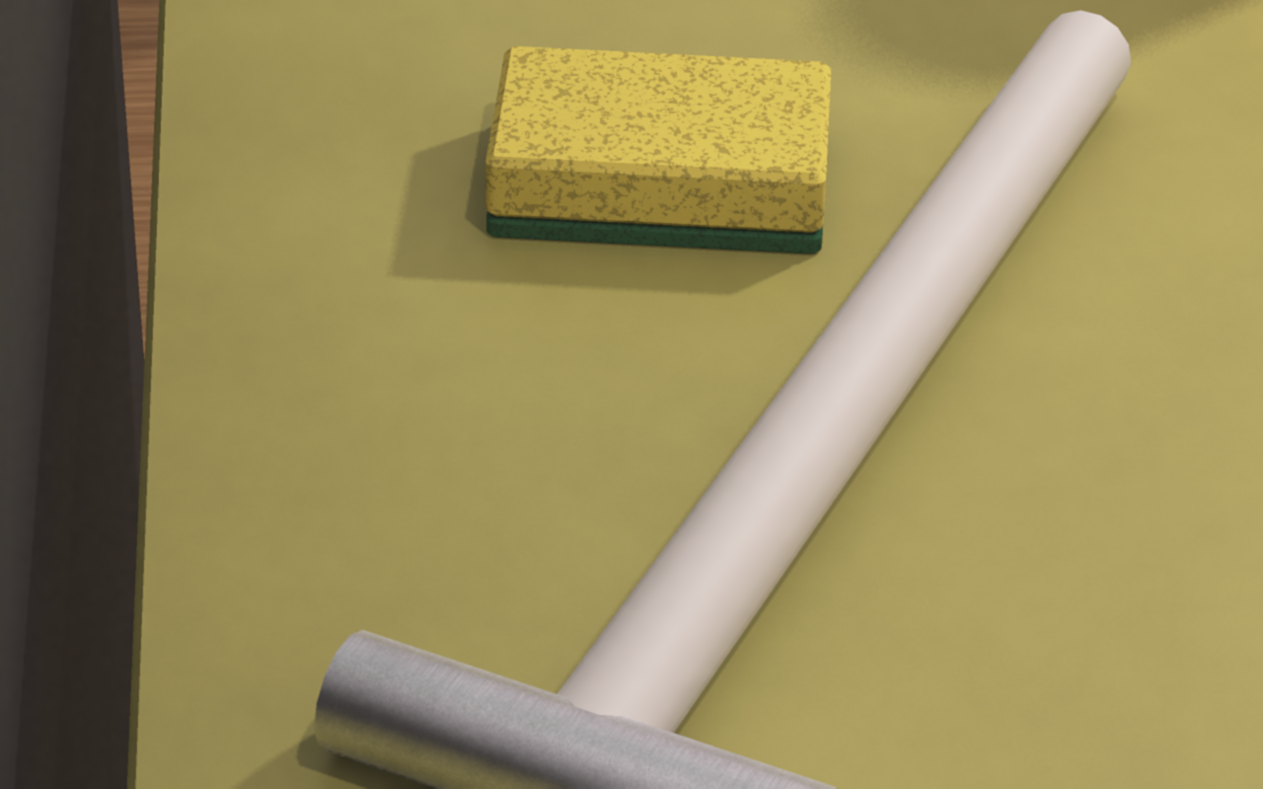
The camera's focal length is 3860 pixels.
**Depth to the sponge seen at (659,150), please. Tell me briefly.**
It's roughly 97.1cm from the lens.

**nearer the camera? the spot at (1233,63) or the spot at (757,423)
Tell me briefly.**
The spot at (757,423) is closer to the camera.

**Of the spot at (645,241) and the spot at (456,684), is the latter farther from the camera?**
no

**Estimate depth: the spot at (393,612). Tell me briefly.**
86.5cm from the camera.

